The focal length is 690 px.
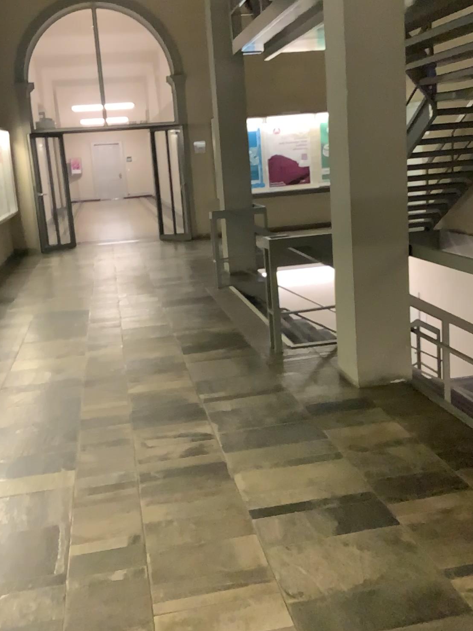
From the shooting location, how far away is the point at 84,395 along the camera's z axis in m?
4.56

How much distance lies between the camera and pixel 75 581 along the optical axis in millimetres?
2587

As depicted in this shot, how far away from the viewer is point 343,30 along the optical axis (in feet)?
12.9

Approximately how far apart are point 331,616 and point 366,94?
2934 mm

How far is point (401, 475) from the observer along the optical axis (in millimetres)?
3225

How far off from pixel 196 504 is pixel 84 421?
4.25ft

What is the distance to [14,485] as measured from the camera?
133 inches

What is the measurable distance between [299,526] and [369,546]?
302 millimetres

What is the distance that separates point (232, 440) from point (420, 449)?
98 cm

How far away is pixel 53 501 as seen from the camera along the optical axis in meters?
3.19

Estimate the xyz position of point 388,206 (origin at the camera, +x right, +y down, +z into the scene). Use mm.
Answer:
(931, -665, 4194)

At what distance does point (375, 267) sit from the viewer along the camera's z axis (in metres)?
4.33

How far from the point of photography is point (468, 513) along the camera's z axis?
113 inches

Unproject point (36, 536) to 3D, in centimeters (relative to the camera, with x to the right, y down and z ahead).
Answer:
(-83, 92, 291)

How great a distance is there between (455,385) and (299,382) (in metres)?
1.01

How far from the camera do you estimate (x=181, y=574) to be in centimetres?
259

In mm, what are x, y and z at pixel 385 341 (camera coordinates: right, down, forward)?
(946, 162, 4399)
